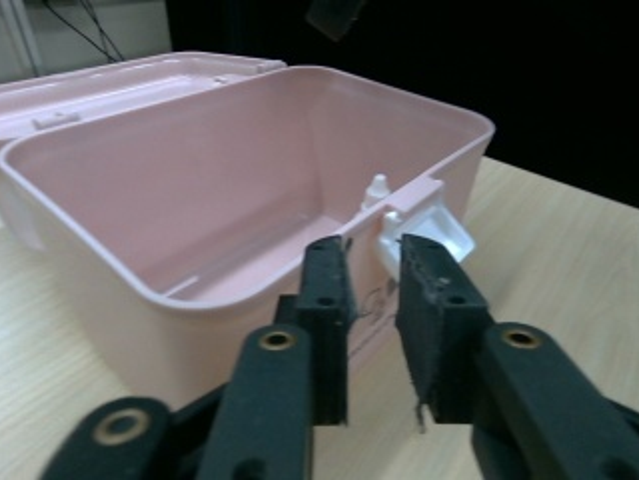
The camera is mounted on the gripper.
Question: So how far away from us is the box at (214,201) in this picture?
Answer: It's roughly 31.5 centimeters from the lens.

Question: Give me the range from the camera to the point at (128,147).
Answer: Somewhere near 24.9 centimeters.

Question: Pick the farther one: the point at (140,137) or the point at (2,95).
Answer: That would be the point at (2,95).

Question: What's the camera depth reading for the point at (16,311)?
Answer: 29.2 centimeters, roughly.

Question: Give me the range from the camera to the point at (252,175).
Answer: 33.3 centimeters from the camera.

